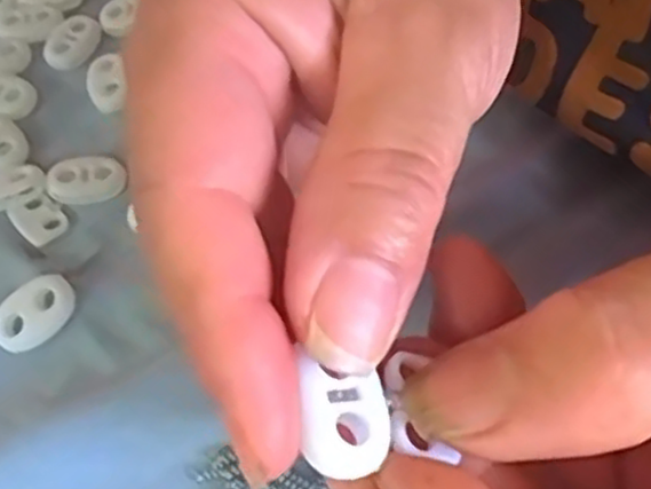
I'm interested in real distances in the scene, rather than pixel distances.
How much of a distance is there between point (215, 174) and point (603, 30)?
0.459 ft

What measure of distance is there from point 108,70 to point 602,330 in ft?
0.614

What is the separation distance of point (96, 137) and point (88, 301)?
0.058m

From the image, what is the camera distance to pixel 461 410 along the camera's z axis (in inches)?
4.90

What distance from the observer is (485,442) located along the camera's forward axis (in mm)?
123

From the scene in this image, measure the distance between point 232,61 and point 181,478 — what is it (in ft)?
0.368

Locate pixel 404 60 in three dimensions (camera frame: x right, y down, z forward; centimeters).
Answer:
(1.3, -3.0, 13.0)

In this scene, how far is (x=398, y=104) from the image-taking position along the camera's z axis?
12.8 centimetres

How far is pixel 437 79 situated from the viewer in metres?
0.130

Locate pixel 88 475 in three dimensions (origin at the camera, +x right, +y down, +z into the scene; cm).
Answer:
(-5.5, 5.3, 19.8)

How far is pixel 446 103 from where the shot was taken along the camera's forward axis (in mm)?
130

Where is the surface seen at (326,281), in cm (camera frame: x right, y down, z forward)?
(0.0, 0.5, 12.2)

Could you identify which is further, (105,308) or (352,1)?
(105,308)

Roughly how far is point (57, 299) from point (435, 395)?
12.3 cm

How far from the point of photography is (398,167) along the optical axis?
0.407ft

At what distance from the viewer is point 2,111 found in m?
0.252

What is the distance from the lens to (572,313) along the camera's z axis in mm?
121

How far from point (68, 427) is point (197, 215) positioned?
0.336 ft

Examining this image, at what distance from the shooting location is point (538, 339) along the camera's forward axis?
0.402ft
